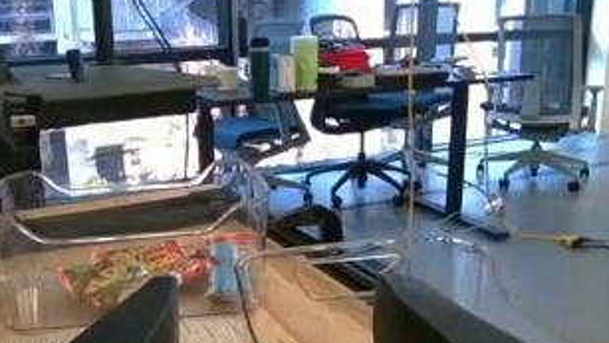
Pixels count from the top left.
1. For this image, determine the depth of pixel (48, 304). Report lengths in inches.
21.0 in
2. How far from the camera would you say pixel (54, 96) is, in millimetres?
1024 mm
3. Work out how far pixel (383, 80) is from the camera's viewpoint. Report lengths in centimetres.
285.0 cm
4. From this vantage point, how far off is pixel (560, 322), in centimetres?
243.3 cm
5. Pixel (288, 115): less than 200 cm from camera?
no
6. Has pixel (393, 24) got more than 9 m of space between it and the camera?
no
